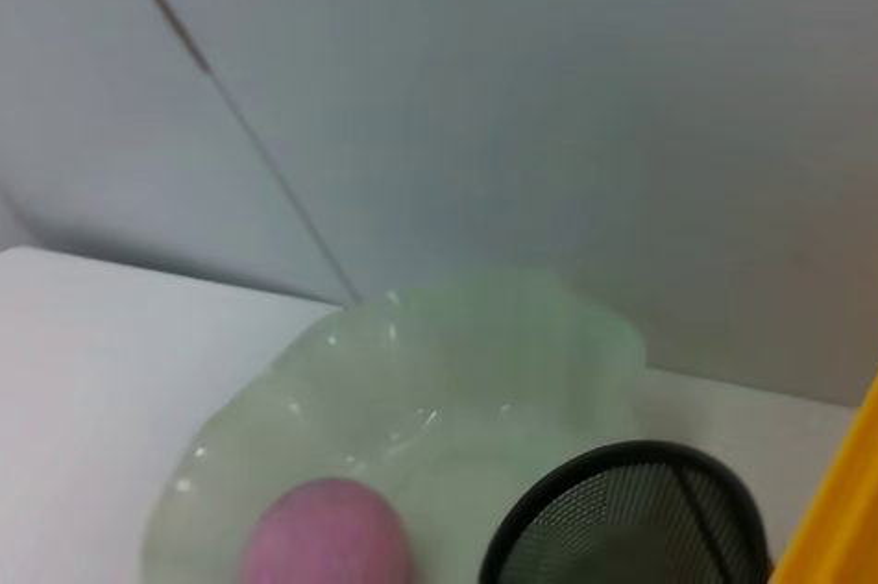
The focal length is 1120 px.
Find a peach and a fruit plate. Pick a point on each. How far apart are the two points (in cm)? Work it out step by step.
Peach: pixel (328, 538), depth ≈ 41.5 cm
Fruit plate: pixel (494, 365), depth ≈ 50.3 cm
Difference in the image plane ≈ 7.2 cm
Depth difference = 50.3 - 41.5 = 8.8 cm
Total distance = sqrt(difference in the image plane^2 + depth difference^2) = sqrt(7.2^2 + 8.8^2) = 11.4 cm
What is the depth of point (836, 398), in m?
0.448
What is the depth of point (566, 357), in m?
0.473
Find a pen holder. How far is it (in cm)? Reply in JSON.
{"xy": [631, 518], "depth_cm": 34.6}
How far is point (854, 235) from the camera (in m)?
0.383
